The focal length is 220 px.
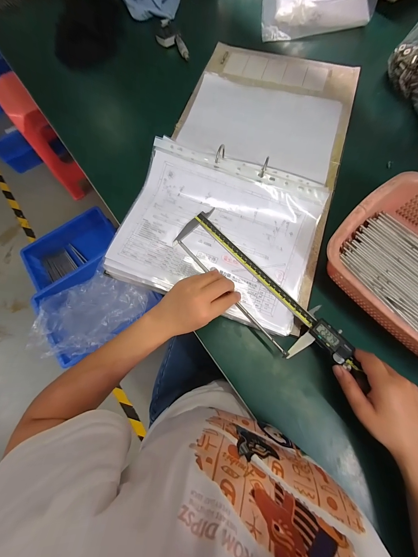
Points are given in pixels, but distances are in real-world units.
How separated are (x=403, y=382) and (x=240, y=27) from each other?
3.102 feet

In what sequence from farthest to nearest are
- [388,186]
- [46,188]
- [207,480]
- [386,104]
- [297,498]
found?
[46,188], [386,104], [388,186], [297,498], [207,480]

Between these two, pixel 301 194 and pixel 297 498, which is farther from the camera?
pixel 301 194

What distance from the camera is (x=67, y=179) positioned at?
112.3cm

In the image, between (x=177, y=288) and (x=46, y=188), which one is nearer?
(x=177, y=288)

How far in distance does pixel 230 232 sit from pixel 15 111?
3.605 ft

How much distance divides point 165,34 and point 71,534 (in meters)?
0.825

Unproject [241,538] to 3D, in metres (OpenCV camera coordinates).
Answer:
(0.023, 0.183, 0.156)

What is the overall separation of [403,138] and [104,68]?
73.8cm

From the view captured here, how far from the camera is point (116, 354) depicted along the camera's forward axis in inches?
11.37

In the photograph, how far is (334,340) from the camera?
30.9 centimetres

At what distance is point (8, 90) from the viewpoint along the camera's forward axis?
0.841m

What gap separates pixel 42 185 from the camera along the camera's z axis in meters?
1.359

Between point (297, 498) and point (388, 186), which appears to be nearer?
point (297, 498)

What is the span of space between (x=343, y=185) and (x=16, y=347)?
148.2 centimetres

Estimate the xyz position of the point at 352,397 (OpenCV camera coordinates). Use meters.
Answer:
(0.179, 0.149, 0.279)

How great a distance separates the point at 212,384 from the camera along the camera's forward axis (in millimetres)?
428

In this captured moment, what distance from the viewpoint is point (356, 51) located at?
566 millimetres

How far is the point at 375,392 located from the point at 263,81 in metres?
0.611

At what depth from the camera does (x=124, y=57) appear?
0.549 m

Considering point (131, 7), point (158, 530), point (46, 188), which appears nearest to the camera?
point (158, 530)

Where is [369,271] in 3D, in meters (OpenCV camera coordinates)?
(0.256, -0.011, 0.357)

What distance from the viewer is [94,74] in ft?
1.905
